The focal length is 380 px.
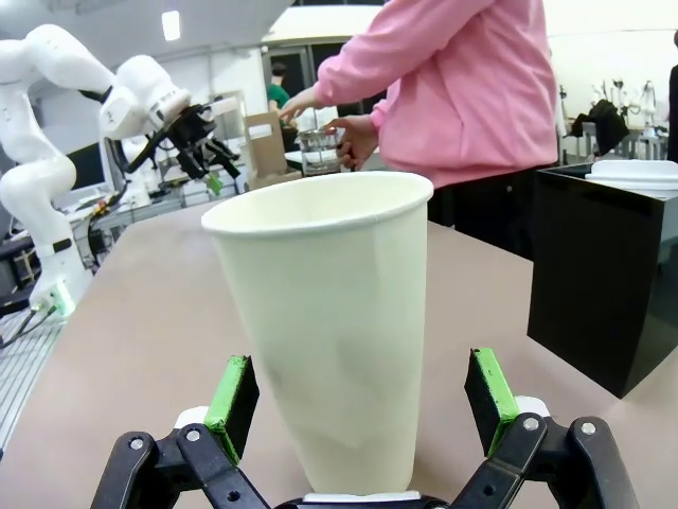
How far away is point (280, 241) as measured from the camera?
0.108 metres

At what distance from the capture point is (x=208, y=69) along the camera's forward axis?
5574 mm

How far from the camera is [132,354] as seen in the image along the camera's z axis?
36.6 cm

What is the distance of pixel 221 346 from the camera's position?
1.200 feet

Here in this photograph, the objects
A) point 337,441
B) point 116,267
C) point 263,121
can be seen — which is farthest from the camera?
point 263,121

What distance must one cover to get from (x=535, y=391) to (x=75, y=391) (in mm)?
410

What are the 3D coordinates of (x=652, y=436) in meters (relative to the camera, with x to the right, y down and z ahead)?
(0.203, 0.112, 0.172)

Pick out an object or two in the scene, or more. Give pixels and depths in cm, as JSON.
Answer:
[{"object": "matte black box", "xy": [593, 276], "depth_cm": 22.3}, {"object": "table", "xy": [128, 351], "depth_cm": 37.3}, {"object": "cup", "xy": [329, 319], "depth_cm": 11.9}]

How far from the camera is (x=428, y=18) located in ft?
1.667

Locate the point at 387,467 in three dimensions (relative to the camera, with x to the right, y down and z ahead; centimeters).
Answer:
(2.2, 9.5, 16.2)

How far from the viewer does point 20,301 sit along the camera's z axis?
169.3cm

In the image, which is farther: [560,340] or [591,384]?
[560,340]

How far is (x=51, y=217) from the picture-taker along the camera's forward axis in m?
0.743

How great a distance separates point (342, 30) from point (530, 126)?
21.226 ft

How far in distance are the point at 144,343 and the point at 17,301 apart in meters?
2.105

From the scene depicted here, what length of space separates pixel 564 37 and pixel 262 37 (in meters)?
5.268

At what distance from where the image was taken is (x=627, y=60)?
427.4 cm

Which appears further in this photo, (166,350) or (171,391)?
(166,350)
